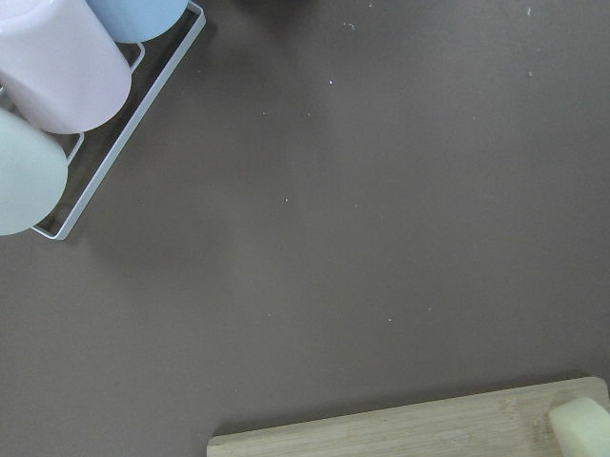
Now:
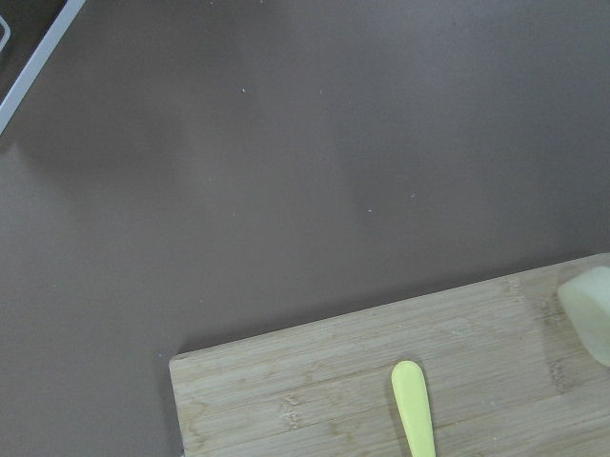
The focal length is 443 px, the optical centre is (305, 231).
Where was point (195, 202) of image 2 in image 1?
[237, 302]
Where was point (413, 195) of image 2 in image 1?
[430, 309]
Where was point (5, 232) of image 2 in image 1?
[73, 317]
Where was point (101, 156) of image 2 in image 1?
[158, 254]
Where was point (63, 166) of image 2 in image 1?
[125, 261]
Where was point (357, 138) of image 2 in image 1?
[385, 253]
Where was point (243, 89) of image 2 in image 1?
[286, 200]
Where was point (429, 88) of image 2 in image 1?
[456, 208]
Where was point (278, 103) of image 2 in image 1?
[317, 215]
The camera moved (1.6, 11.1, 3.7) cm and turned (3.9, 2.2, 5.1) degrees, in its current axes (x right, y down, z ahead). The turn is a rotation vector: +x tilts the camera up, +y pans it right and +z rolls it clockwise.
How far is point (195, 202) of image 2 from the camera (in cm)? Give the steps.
In image 1: (237, 302)
Lens distortion: small
With the camera's turn undone = (237, 302) rotated by (-3.9, -2.2, -5.1) degrees = (227, 341)
Disparity in y = 341 - 202 = 139 px
Pixels from centre = 341 - 231 = 110 px
Depth = (focal length * move down - pixels from centre * move ahead) / disparity = (443 * 11.1 - 110 * 3.7) / 139 = (4917.3 - 407) / 139 = 4510.3 / 139 = 32.4 cm
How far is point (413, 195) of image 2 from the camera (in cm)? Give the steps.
In image 1: (430, 309)
Lens distortion: small
With the camera's turn undone = (430, 309) rotated by (-3.9, -2.2, -5.1) degrees = (421, 329)
Disparity in y = 329 - 195 = 134 px
Pixels from centre = 329 - 231 = 98 px
Depth = (focal length * move down - pixels from centre * move ahead) / disparity = (443 * 11.1 - 98 * 3.7) / 134 = (4917.3 - 362.6) / 134 = 4554.7 / 134 = 34.0 cm
